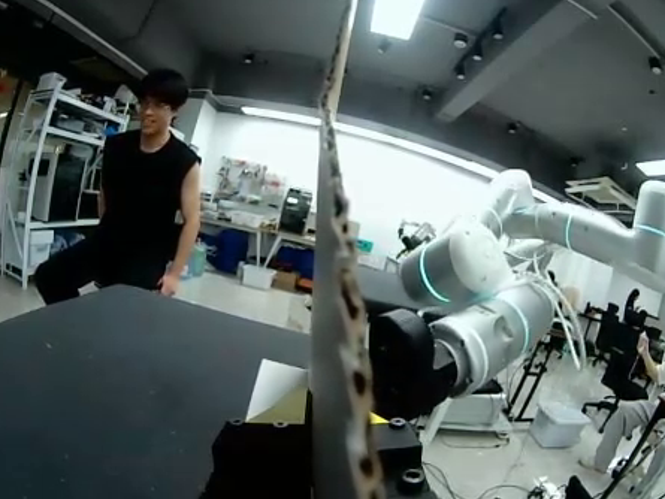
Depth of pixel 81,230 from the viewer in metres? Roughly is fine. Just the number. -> 2.5
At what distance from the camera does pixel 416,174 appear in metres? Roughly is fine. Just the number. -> 5.0
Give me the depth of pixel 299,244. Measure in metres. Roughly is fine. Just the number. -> 4.6
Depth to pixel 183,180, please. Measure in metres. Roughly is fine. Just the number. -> 1.2
